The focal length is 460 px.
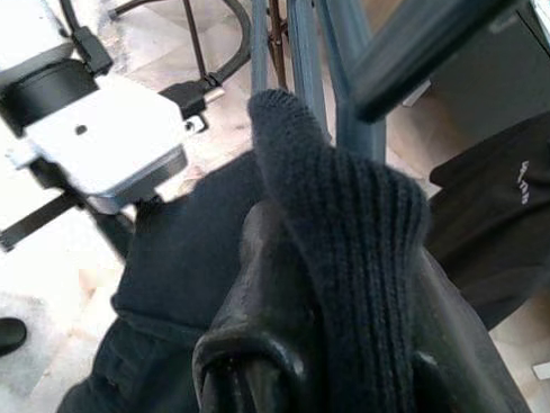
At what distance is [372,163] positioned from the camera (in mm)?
63

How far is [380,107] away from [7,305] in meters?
0.934

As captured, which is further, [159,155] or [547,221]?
[547,221]

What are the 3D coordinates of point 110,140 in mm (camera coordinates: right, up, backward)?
(-70, 28, -194)

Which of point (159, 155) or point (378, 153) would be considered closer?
point (378, 153)

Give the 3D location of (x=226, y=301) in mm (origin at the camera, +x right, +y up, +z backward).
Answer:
(-7, -14, -67)

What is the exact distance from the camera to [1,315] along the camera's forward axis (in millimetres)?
823

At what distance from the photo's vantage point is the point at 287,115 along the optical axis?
74mm

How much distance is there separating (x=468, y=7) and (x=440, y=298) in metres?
0.040

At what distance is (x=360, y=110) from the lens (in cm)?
7.0

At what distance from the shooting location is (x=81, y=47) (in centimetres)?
22.9

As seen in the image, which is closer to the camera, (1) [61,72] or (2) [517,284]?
(1) [61,72]

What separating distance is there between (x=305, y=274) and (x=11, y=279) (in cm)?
94.3

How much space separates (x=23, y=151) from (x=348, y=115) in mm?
184

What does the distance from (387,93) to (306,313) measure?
3.5 cm

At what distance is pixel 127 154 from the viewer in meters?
0.188

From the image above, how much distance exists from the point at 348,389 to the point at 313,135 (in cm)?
3.6

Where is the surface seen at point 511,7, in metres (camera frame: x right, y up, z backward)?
(0.032, 0.027, -0.060)

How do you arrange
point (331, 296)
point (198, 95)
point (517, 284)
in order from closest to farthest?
point (331, 296), point (198, 95), point (517, 284)

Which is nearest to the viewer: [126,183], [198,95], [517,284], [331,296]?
[331,296]

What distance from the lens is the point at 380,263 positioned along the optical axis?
0.058 meters

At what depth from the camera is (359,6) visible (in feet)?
0.256

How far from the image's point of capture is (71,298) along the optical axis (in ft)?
2.860
